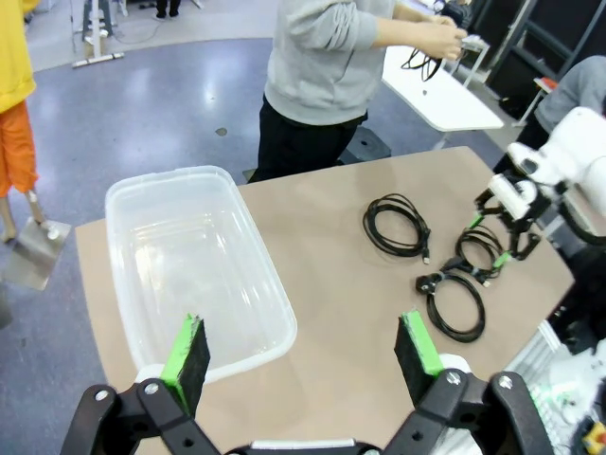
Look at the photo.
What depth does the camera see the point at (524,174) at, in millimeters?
486
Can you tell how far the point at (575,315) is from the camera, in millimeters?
1622
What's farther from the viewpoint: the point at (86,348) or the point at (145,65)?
point at (145,65)
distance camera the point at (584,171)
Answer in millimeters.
425
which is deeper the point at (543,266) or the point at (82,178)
point at (82,178)
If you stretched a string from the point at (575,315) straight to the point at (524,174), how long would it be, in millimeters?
1860
